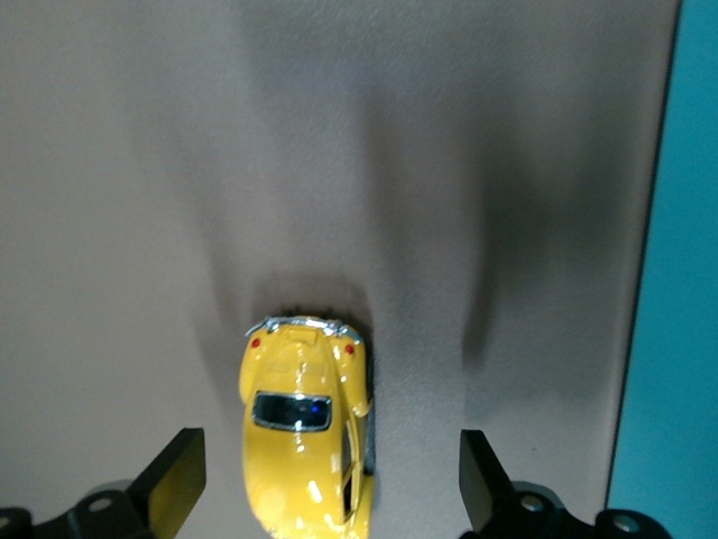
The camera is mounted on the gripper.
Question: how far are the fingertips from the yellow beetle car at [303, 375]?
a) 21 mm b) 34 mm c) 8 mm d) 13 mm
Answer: b

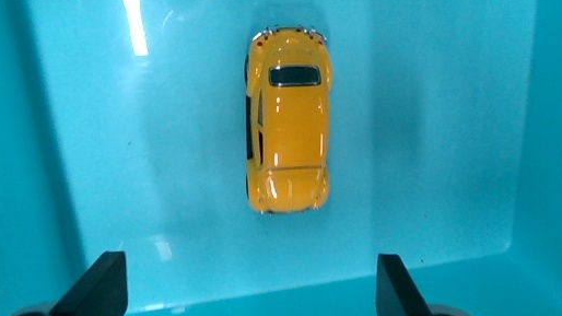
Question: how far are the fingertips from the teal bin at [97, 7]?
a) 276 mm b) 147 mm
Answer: b

